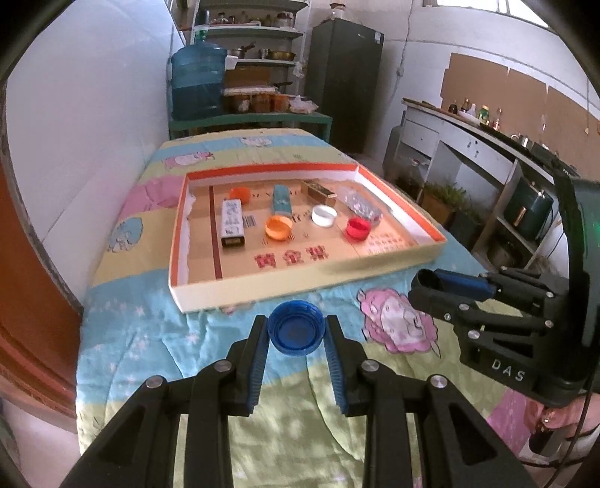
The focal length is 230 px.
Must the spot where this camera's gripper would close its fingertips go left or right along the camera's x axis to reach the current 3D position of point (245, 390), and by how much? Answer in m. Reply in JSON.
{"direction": "left", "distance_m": 0.018}

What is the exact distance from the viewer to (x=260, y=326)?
0.107m

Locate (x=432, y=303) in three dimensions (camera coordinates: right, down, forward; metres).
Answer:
(0.094, 0.029, 0.139)

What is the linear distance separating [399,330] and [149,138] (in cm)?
70.5

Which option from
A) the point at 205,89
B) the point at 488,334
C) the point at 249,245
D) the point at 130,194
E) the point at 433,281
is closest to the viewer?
the point at 488,334

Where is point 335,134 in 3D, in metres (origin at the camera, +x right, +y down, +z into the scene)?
(0.375, -1.243, 1.986)

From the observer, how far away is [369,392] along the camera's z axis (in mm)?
68

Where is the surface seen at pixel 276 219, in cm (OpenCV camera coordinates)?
(-2.3, -4.8, 25.8)

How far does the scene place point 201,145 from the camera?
524 millimetres

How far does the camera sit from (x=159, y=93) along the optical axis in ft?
1.752

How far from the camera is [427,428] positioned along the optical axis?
0.051 meters

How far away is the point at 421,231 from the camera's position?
278mm

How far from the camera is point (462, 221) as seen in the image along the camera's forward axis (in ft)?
3.388

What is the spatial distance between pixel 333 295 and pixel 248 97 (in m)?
1.104

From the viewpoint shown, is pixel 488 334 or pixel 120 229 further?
pixel 120 229

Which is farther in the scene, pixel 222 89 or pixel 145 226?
pixel 222 89

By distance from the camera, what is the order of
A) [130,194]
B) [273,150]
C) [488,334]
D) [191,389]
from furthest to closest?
1. [273,150]
2. [130,194]
3. [488,334]
4. [191,389]

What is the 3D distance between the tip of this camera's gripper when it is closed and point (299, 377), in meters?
0.049

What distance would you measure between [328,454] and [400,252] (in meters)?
0.188

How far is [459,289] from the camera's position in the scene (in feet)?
0.492

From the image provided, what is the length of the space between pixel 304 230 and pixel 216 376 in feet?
0.703

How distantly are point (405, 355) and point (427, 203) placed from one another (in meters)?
1.362

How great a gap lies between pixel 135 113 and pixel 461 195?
157.7 centimetres

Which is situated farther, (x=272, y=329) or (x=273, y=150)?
(x=273, y=150)

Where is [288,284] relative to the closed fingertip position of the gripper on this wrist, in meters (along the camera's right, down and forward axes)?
(-0.007, -0.016, 0.057)

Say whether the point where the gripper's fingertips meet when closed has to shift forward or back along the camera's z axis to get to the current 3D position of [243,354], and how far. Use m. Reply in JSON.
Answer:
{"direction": "back", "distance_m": 0.044}

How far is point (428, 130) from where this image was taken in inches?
41.96
